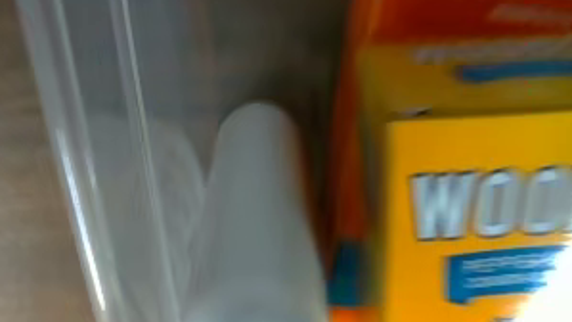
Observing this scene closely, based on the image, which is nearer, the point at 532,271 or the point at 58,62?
the point at 532,271

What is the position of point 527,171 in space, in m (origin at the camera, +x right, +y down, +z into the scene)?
(0.040, 0.002, 0.103)

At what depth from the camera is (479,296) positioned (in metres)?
0.115

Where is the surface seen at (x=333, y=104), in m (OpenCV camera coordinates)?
(0.014, -0.016, 0.187)

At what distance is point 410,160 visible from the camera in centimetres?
10.2

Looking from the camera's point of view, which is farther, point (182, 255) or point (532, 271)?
point (182, 255)

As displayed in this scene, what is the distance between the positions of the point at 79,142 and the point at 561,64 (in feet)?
0.456

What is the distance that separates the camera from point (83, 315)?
0.223 m

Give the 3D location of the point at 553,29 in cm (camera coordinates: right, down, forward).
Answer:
(5.5, -2.7, 13.1)

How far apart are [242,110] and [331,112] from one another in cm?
2.7

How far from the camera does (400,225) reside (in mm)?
107

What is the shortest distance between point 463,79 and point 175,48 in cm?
9.6

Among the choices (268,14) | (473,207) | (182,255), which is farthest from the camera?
(182,255)

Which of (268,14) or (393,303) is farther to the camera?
(268,14)

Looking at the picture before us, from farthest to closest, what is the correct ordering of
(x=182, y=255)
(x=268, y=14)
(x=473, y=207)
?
1. (x=182, y=255)
2. (x=268, y=14)
3. (x=473, y=207)

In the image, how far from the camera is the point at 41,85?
18.6cm

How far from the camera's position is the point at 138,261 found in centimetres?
21.4

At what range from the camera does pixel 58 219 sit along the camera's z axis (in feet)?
0.675

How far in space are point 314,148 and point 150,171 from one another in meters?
0.053

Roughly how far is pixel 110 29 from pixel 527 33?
0.363ft

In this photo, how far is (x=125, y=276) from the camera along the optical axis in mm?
216

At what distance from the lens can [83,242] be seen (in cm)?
21.0

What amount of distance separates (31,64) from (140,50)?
32 millimetres
